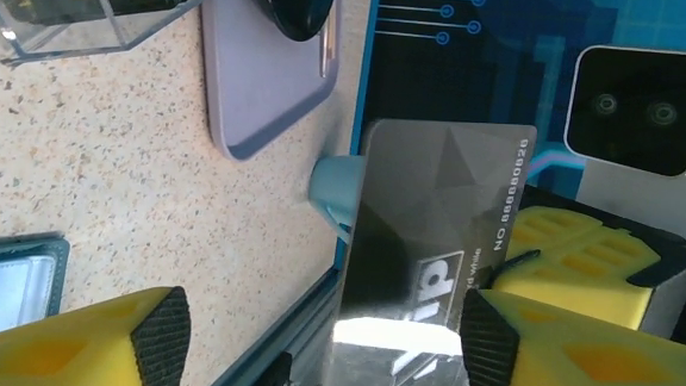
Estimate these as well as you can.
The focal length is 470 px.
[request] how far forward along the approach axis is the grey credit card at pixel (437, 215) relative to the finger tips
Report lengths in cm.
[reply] 1.3cm.
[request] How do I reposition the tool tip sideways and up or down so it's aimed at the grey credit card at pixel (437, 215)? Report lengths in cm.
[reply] Right 2.4cm, up 1.5cm.
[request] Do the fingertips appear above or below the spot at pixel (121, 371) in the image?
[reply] Above.
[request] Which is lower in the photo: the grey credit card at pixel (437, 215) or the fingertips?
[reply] The fingertips.
